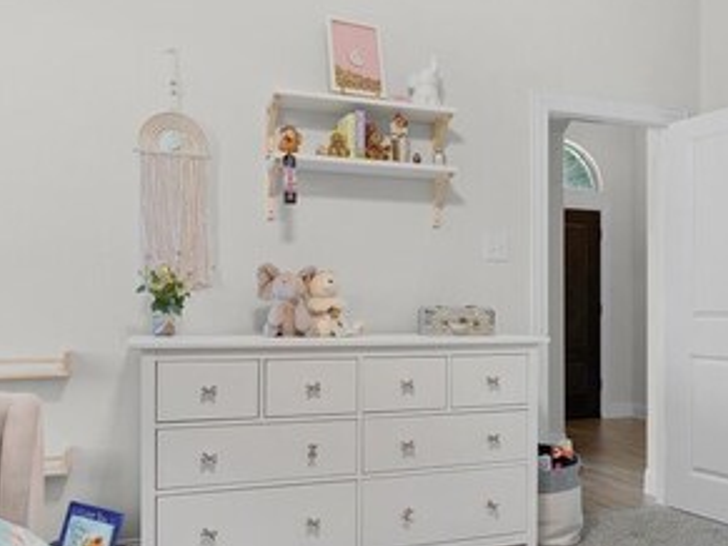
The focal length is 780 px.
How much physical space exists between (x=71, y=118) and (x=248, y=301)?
92 cm

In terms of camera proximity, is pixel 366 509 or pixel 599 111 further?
pixel 599 111

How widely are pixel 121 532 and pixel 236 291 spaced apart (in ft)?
3.19

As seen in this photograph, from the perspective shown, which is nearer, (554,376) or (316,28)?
(316,28)

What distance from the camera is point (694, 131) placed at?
3.57m

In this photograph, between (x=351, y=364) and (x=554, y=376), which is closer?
(x=351, y=364)

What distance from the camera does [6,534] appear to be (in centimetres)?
148

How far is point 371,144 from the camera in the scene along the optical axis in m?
3.14

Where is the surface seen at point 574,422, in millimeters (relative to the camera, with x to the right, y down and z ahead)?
(1777, 1251, 6439)

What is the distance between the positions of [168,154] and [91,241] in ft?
1.40

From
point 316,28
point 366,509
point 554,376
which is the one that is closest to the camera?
point 366,509

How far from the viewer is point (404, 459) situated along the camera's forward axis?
272cm

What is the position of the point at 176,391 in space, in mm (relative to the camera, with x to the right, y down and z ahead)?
(-577, 370, 2461)

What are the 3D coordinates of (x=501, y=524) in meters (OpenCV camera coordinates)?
(0.51, 0.93, 2.83)

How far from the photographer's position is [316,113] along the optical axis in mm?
3190

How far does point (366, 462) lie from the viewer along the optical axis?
8.75ft

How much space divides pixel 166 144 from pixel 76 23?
1.72ft

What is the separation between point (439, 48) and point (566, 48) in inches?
26.0

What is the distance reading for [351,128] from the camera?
121 inches

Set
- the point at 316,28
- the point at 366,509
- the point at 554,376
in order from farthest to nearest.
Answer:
1. the point at 554,376
2. the point at 316,28
3. the point at 366,509

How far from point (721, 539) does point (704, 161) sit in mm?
1677

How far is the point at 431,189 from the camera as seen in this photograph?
3344 millimetres

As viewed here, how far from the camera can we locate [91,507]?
2.75 m
